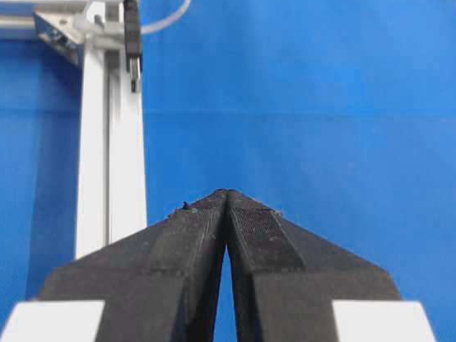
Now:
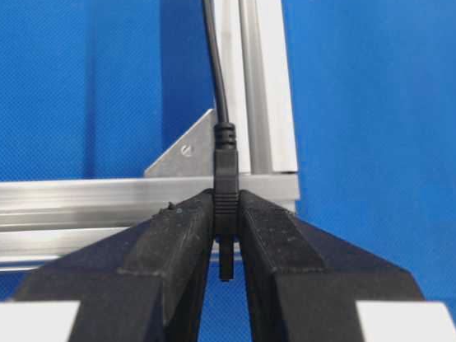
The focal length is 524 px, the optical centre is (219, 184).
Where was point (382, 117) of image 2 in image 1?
out of view
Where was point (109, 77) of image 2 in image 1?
out of view
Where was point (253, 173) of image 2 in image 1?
out of view
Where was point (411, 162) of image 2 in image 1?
out of view
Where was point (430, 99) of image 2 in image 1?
out of view
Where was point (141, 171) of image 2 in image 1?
out of view
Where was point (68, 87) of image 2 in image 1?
out of view
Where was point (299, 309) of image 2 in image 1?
on the gripper
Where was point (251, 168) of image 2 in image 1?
out of view
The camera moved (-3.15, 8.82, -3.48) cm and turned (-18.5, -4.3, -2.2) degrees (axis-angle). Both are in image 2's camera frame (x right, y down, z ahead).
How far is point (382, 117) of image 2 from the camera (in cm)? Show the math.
In image 1: out of view, so can't triangulate
Estimated depth ~ 25.0 cm
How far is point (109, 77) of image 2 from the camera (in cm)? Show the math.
In image 1: out of view, so can't triangulate
Estimated depth ~ 24.1 cm
